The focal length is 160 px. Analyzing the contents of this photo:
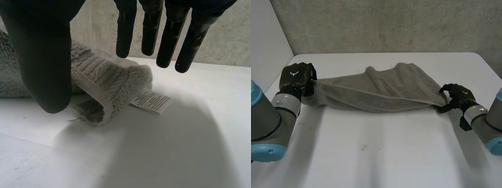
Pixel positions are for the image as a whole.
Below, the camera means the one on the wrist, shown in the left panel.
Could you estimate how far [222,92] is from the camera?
35.7 cm

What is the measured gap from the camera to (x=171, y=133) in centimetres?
23.9

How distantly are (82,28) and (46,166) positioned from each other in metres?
0.579

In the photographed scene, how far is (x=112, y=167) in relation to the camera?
0.186 metres

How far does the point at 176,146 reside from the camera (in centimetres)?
21.7

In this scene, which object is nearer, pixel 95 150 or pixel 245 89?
pixel 95 150

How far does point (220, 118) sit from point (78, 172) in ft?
0.814

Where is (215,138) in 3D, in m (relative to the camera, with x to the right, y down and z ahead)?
(0.137, 0.068, 0.231)

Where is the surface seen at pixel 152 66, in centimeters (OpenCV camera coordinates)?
(9.2, -8.3, 49.6)

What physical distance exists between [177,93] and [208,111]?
7.7 cm

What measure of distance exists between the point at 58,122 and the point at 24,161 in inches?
2.90

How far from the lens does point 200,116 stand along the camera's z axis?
27.5 cm

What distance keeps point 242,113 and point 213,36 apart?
0.336 meters

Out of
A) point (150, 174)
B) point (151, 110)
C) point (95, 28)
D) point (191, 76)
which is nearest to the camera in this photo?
point (150, 174)

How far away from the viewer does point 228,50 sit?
1.706ft

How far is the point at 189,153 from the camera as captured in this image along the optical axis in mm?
206

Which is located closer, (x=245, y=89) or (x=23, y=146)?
(x=23, y=146)

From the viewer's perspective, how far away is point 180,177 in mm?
176

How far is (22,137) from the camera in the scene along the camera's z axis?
0.223m

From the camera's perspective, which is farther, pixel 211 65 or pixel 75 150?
pixel 211 65

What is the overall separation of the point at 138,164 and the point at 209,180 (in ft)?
0.267

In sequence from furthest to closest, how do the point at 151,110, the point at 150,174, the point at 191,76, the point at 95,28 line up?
the point at 95,28
the point at 191,76
the point at 151,110
the point at 150,174

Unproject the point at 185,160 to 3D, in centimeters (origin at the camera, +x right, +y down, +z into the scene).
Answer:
(7.8, 8.7, 19.6)
